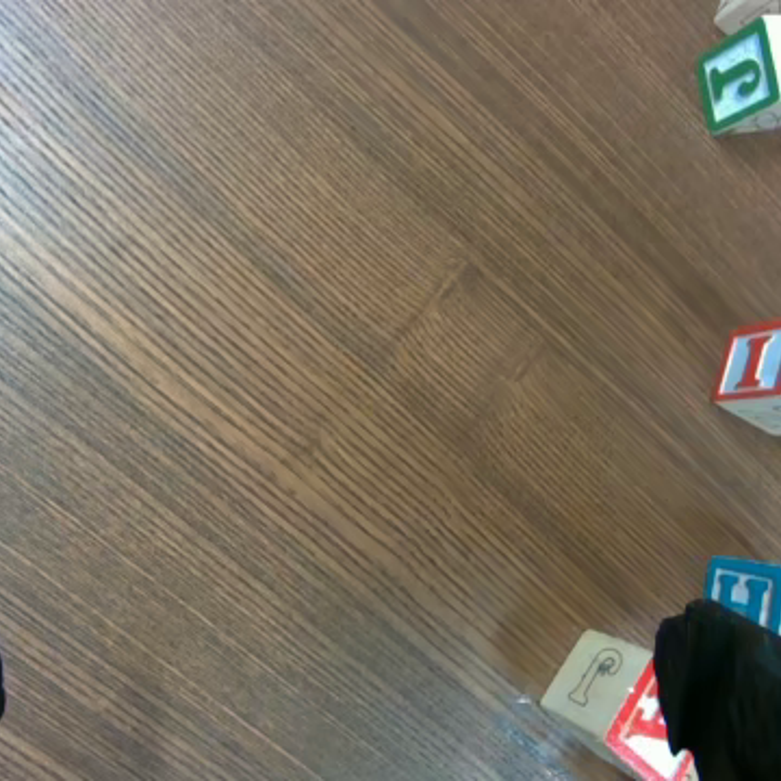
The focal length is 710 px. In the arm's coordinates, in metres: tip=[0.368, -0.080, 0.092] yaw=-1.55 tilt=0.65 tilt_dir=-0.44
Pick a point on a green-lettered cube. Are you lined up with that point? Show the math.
Green-lettered cube: at (769, 72)
Where the gripper would land, going straight down: (215, 558)
Offset right in the image ≈ 0.176 m
Offset up in the image ≈ 0.158 m
Image right, in the arm's axes = (cos(yaw), sin(yaw)) = (cos(-1.55), sin(-1.55)) = (0.021, -1.000)
Image up, in the arm's axes = (-sin(yaw), cos(yaw)) = (1.000, 0.021)
Move = offset right × image right + offset up × image up = 0.176 × (0.021, -1.000) + 0.158 × (1.000, 0.021) = (0.162, -0.173) m
Goal = tip + move = (0.368, -0.080) + (0.162, -0.173) = (0.530, -0.253) m
Length of the move = √(0.162² + (-0.173)²) = 0.237 m
Lined up (within 0.02 m)? 0.237 ≥ 0.02, so no
